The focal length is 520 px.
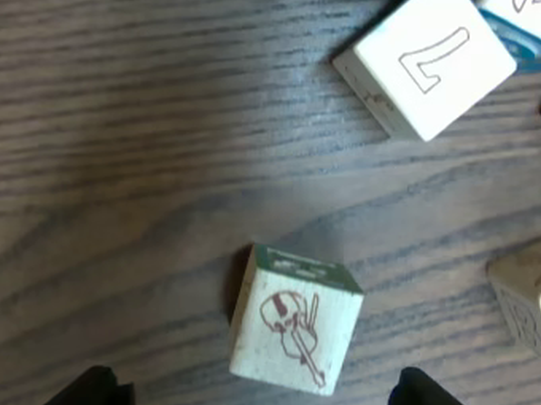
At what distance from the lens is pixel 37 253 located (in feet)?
0.528

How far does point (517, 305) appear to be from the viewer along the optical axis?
0.512 ft

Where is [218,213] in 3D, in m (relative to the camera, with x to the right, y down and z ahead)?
(-0.017, 0.004, 0.162)

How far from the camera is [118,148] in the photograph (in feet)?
0.515

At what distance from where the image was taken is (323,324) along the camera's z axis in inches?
5.42

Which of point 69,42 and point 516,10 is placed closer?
point 516,10

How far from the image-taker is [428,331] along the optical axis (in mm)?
172

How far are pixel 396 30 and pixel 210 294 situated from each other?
0.313 feet

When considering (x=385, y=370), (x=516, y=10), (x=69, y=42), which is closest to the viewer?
(x=516, y=10)

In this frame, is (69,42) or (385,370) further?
(385,370)

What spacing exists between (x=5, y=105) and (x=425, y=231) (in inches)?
5.35

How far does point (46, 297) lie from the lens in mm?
163

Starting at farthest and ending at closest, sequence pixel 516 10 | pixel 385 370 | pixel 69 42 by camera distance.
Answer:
pixel 385 370 → pixel 69 42 → pixel 516 10

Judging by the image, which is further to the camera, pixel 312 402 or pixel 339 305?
pixel 312 402

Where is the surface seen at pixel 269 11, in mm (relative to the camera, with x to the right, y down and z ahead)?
(-1, -56, 153)

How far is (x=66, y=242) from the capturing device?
0.161 metres

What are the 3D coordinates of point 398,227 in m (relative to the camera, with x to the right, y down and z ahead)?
(0.040, 0.008, 0.166)

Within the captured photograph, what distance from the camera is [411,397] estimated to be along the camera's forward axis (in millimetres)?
84

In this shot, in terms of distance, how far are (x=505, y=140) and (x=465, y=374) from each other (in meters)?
0.078

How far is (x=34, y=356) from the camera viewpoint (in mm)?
166

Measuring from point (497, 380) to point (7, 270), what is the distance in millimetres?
166

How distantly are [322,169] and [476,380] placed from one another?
9.0cm

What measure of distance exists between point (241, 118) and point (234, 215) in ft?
0.099
